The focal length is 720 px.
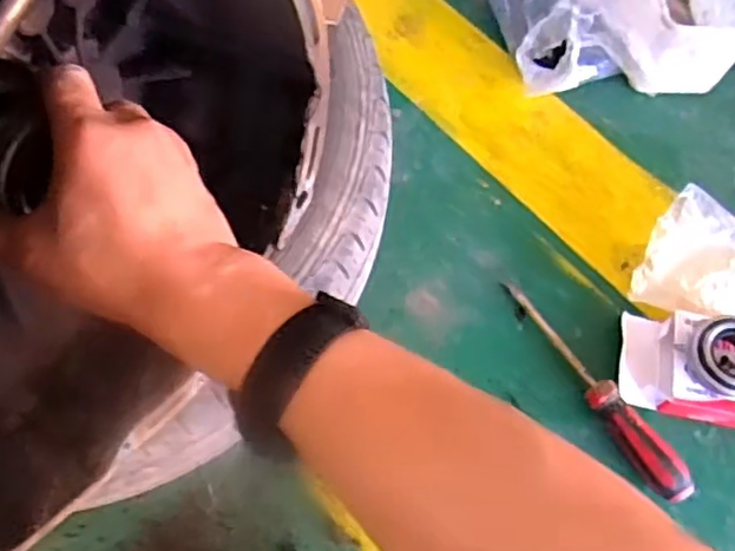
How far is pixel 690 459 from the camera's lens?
611mm

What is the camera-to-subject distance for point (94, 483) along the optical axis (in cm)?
39.0

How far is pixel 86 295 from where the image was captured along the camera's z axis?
12.06 inches

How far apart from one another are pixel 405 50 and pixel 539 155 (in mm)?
185

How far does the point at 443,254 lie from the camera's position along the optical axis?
0.669 meters

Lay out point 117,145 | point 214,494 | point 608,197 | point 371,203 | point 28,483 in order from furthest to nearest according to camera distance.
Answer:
point 608,197
point 214,494
point 371,203
point 28,483
point 117,145

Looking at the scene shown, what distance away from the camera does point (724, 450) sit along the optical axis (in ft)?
2.012

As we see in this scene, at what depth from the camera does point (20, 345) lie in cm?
42.7

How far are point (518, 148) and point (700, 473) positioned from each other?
1.127ft

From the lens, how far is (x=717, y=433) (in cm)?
61.5

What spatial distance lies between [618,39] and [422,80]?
195 mm

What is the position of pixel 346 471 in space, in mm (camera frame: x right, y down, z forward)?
(-8, 73, 269)

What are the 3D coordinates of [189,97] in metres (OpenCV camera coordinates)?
(-0.113, -0.114, 0.455)

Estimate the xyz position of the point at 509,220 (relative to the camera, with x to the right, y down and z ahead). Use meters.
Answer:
(0.135, -0.053, 0.688)

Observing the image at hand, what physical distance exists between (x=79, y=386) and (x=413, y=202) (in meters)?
0.360

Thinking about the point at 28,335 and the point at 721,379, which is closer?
the point at 28,335

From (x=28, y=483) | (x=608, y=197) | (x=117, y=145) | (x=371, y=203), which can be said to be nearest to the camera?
(x=117, y=145)

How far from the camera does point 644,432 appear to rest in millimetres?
588

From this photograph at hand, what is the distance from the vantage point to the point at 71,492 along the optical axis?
1.252ft

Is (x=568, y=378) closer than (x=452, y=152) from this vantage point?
Yes

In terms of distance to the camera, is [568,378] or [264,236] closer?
[264,236]

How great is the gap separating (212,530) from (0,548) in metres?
0.233

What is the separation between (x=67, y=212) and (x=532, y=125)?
0.542m
